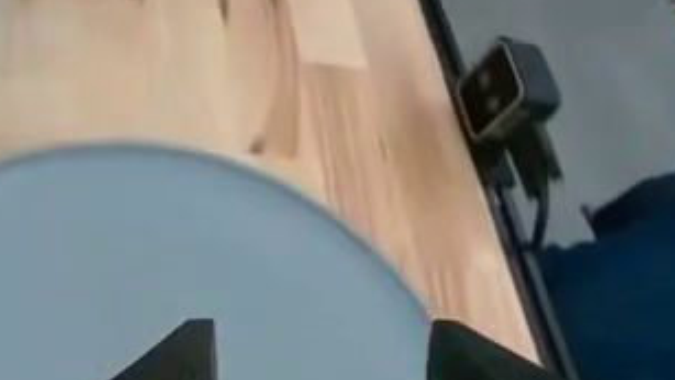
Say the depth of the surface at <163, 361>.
Approximately 8.7 cm.

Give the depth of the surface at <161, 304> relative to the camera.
Approximately 30.1 cm.

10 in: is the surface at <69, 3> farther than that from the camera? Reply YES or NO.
YES

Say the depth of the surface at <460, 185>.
Maybe 43.5 cm.

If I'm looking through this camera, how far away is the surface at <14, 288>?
27.1 cm, roughly.

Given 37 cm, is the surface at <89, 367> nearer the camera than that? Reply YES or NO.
YES

